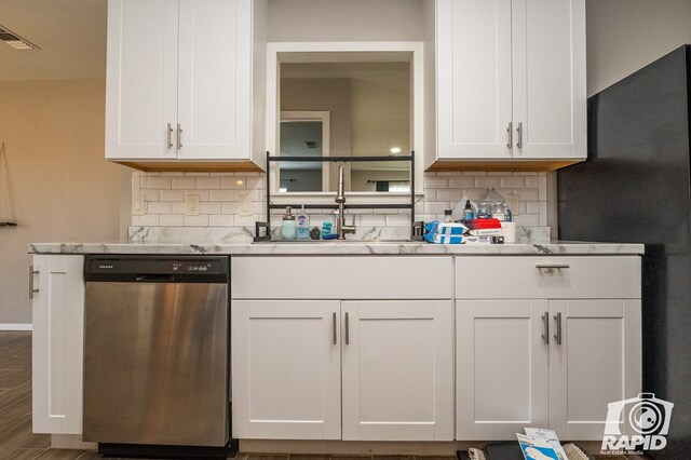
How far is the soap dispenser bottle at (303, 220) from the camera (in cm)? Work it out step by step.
Opposite edges: (302, 205), (303, 239)
True size ≈ 20.4 cm
Apparent size = √((303 − 302)² + (239 − 205)²) = 34 px
Focal length ≈ 360 px
Distance from the camera = focal length × true size ÷ apparent size = 360 × 20.4 ÷ 34 = 216.0 cm
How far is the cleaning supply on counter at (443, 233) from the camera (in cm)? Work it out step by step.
Opposite edges: (423, 226), (467, 230)
True size ≈ 20.5 cm
Apparent size = √((467 − 423)² + (230 − 226)²) = 44 px
Distance from the camera = focal length × true size ÷ apparent size = 360 × 20.5 ÷ 44 = 167.7 cm
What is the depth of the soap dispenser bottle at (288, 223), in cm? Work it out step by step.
Opposite edges: (288, 206), (288, 240)
True size ≈ 19.6 cm
Apparent size = 240 − 206 = 34 px
Distance from the camera = focal length × true size ÷ apparent size = 360 × 19.6 ÷ 34 = 207.5 cm
